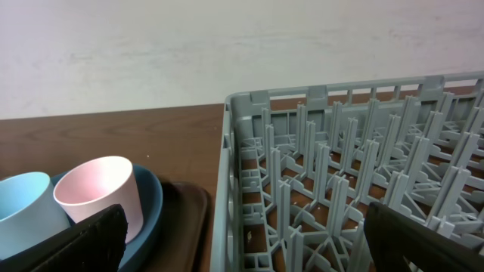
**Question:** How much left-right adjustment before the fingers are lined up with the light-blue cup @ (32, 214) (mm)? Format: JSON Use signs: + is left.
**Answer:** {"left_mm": 196}

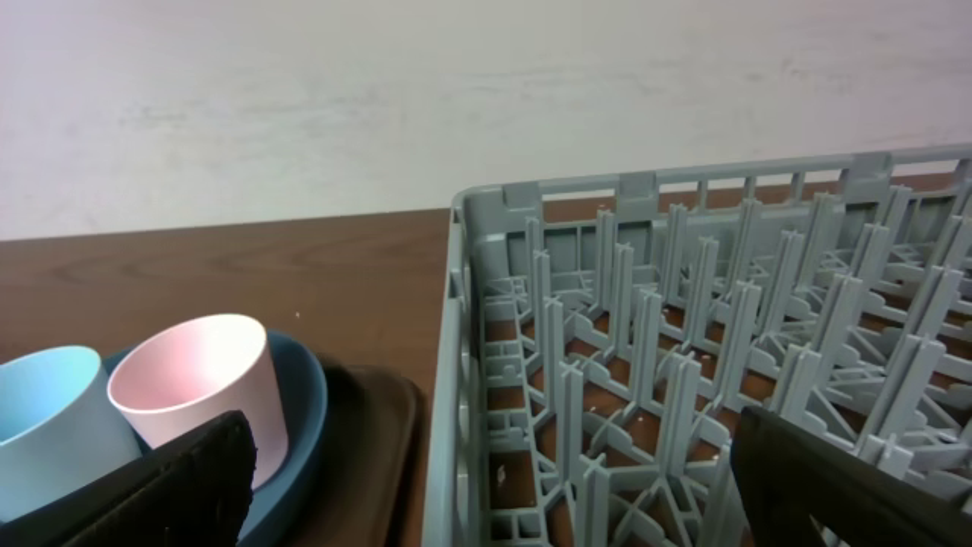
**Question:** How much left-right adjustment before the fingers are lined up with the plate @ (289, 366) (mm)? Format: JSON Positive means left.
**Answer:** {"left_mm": 126}

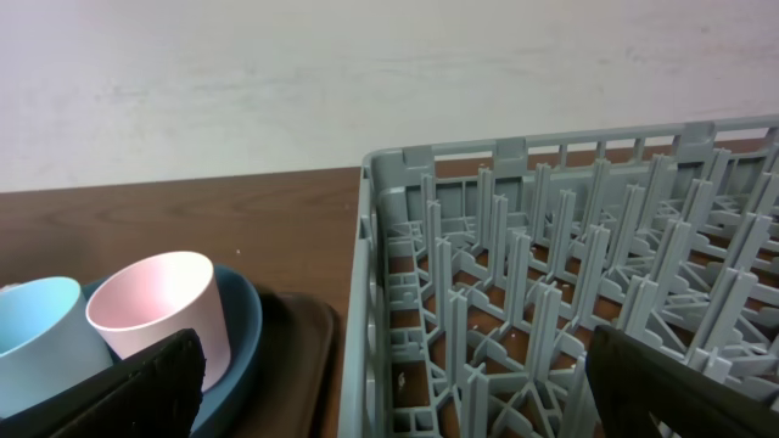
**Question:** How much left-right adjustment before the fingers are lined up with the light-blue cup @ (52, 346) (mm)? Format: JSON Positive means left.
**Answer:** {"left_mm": 196}

